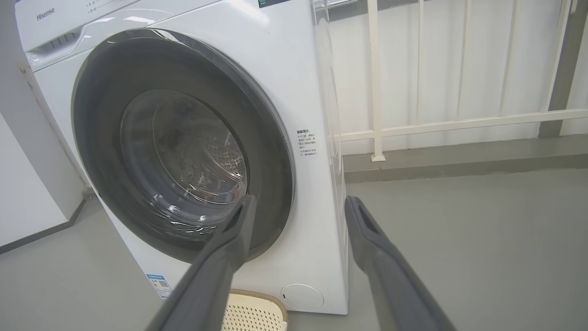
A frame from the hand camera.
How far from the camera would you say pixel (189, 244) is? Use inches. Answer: about 19.1 inches
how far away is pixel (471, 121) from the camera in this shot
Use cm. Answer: about 102.3 centimeters
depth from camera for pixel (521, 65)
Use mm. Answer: about 904 millimeters
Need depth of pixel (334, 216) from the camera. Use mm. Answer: about 424 millimeters
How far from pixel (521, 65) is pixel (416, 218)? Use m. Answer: about 0.806 meters
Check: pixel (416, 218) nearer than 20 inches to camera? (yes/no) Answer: no
